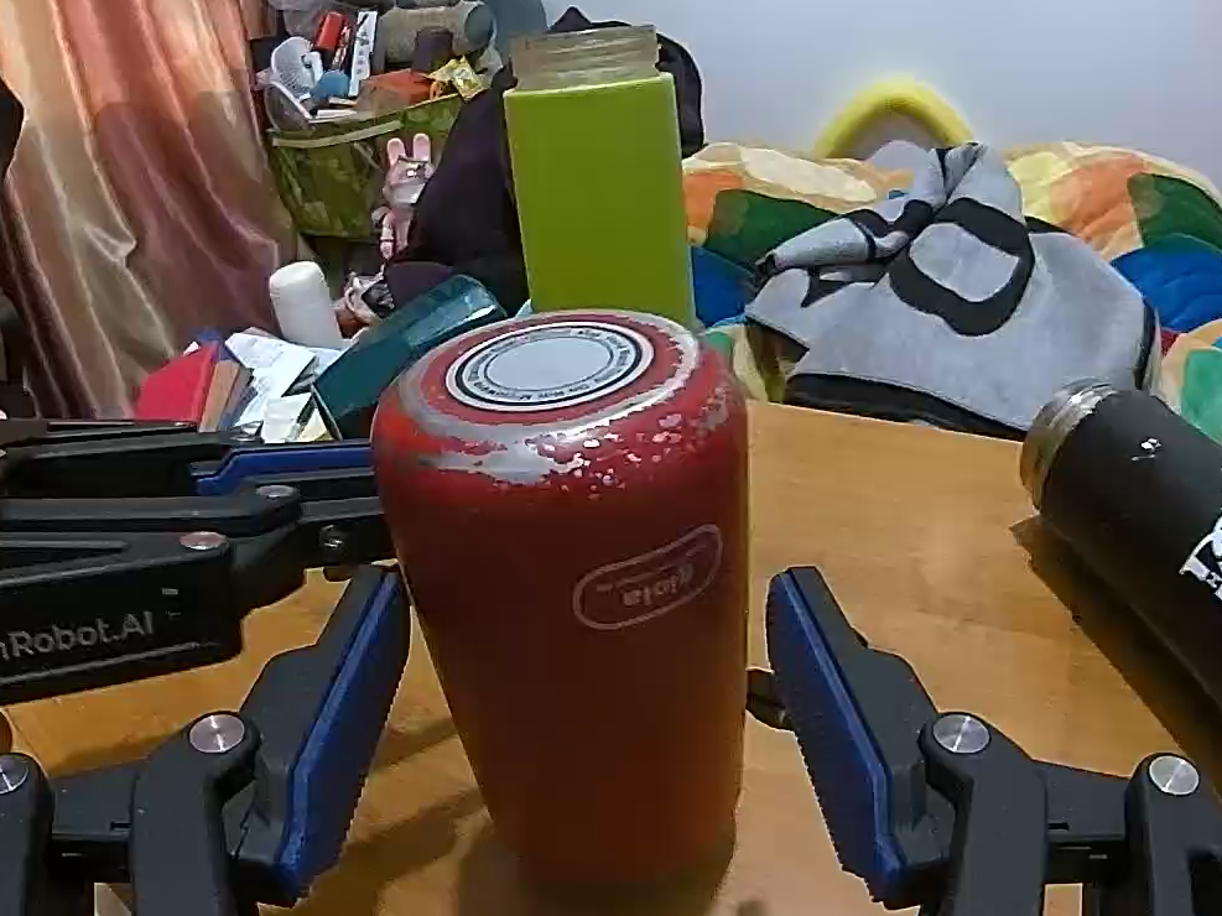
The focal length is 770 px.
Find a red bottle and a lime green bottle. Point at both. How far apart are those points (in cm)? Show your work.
Red bottle: pixel (566, 459), depth ~ 9.8 cm
Lime green bottle: pixel (593, 113), depth ~ 24.1 cm
Gap in the image plane ~ 10.2 cm
Depth gap = 24.1 - 9.8 = 14.3 cm
Distance = sqrt(gap in the image plane**2 + depth gap**2) = sqrt(10.2**2 + 14.3**2) = 17.6 cm
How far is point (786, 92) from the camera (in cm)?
166.9
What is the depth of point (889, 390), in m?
0.431
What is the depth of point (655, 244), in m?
0.267
